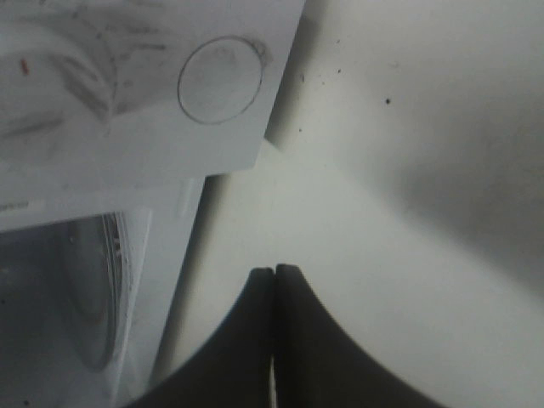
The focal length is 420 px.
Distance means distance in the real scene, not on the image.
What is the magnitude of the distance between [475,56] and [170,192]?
125 millimetres

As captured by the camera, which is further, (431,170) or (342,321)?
(342,321)

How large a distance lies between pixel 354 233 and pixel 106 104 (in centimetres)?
10.6

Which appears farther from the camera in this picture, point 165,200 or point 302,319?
point 165,200

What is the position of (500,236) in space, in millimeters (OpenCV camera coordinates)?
(69, 15, 129)

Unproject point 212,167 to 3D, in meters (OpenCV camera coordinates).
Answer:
(-0.026, -0.008, 0.186)

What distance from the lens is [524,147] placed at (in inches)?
4.72

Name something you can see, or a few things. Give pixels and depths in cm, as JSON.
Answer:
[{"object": "smudged round disc", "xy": [222, 81], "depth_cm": 15.8}]

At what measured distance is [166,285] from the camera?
22.8cm

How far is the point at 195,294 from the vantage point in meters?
0.303

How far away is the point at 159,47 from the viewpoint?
0.136 m

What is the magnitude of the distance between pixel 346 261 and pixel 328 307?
0.089ft

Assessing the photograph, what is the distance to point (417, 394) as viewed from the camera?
2.48 inches

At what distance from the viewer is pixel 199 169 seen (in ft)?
0.597

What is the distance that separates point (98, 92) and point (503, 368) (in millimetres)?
147

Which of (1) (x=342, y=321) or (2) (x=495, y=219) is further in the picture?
(1) (x=342, y=321)

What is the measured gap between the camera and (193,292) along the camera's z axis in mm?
305

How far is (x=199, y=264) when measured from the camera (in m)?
0.292
